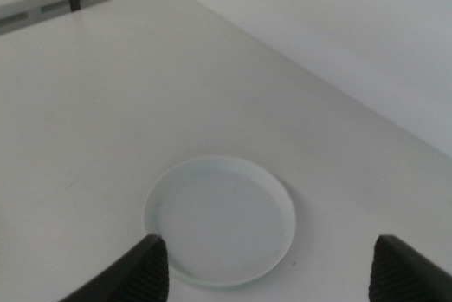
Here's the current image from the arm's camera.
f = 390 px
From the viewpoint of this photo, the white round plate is 0.501 m away.
